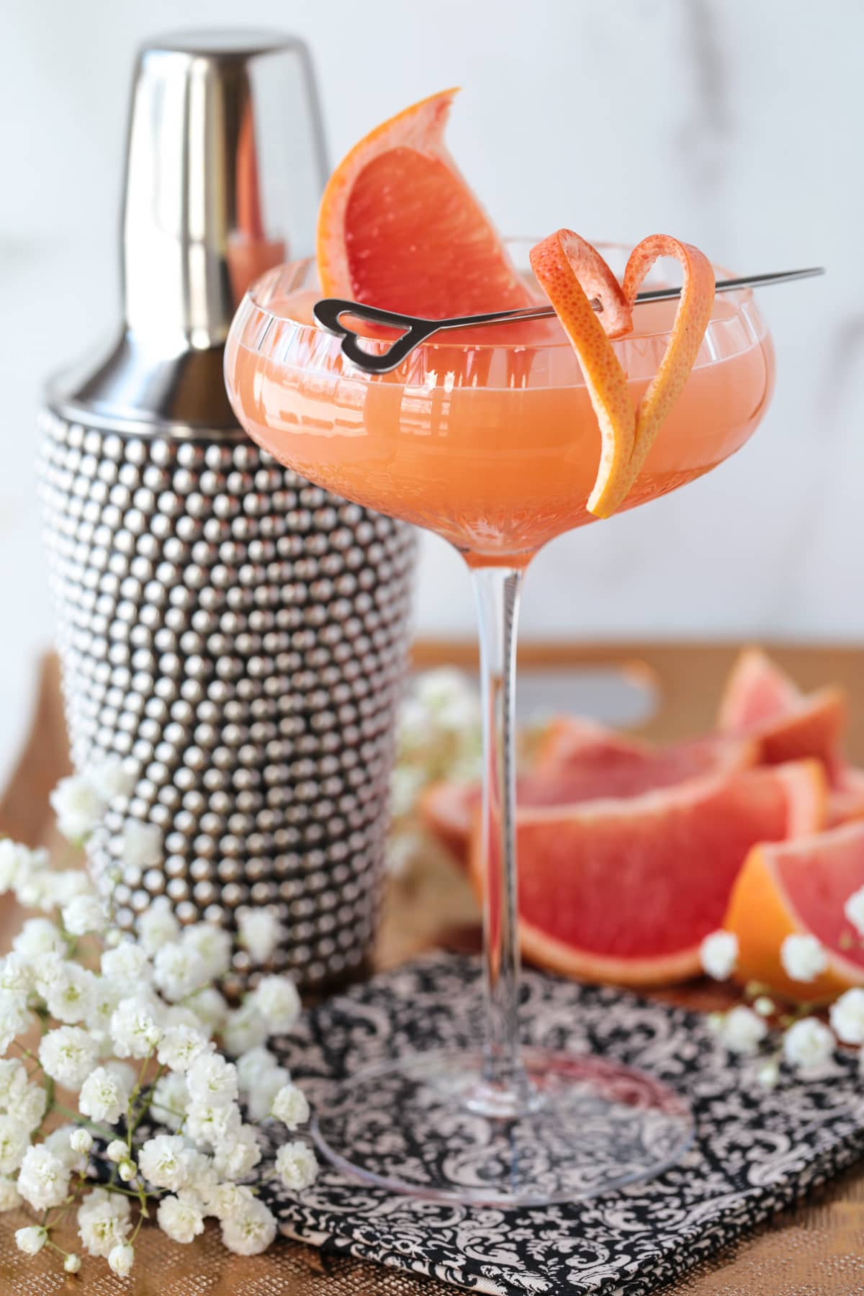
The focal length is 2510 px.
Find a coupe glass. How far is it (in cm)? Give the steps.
Location: (497, 515)
Endpoints: (510, 249), (510, 1202)
Apparent size = 1202 − 249 = 953 px
True size ≈ 18.4 cm
Depth = focal length × true size / apparent size = 2510 × 18.4 / 953 = 48.5 cm
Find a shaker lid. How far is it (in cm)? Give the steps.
Location: (199, 220)
Endpoints: (137, 430), (258, 34)
Apparent size = √((258 − 137)² + (430 − 34)²) = 414 px
True size ≈ 9.1 cm
Depth = focal length × true size / apparent size = 2510 × 9.1 / 414 = 55.2 cm
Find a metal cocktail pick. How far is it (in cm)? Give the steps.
Location: (425, 328)
Endpoints: (320, 324), (821, 273)
Apparent size = √((821 − 320)² + (324 − 273)²) = 504 px
True size ≈ 9.2 cm
Depth = focal length × true size / apparent size = 2510 × 9.2 / 504 = 45.8 cm
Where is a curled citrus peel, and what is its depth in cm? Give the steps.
Location: (612, 320)
Endpoints: (622, 502), (632, 250)
Apparent size = √((632 − 622)² + (502 − 250)²) = 252 px
True size ≈ 4.5 cm
Depth = focal length × true size / apparent size = 2510 × 4.5 / 252 = 44.8 cm
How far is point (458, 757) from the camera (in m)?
0.70
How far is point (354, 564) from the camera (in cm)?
56.6
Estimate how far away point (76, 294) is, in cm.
77.7
